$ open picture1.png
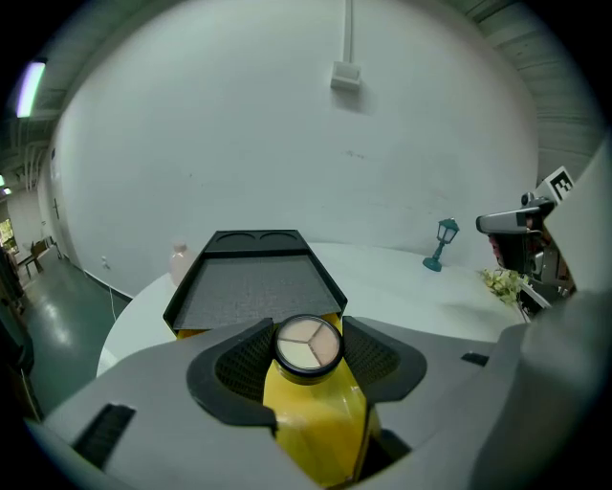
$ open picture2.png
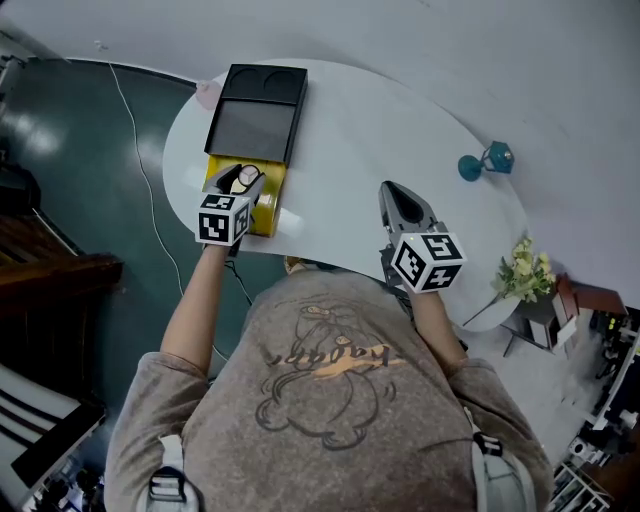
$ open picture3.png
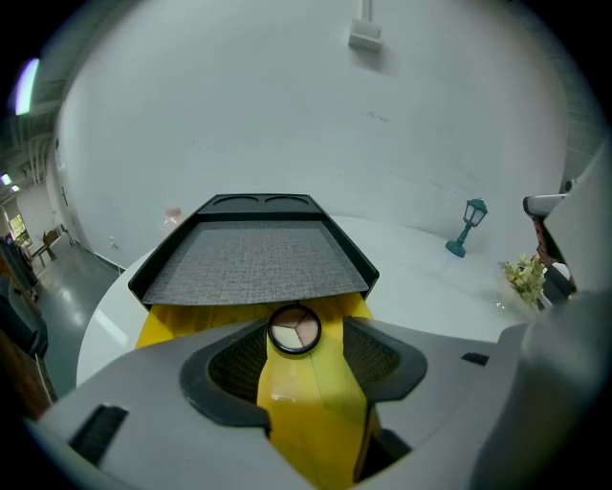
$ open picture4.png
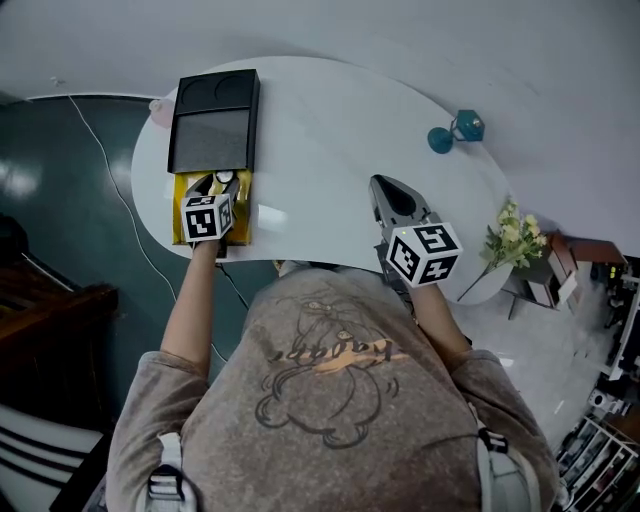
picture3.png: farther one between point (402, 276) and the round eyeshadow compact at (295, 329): point (402, 276)
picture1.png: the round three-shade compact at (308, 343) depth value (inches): 3.8
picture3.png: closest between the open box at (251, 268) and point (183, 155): open box at (251, 268)
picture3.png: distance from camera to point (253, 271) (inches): 5.1
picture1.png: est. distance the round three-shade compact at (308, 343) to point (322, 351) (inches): 0.5
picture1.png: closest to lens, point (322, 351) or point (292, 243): point (322, 351)
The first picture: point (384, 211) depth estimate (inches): 19.4
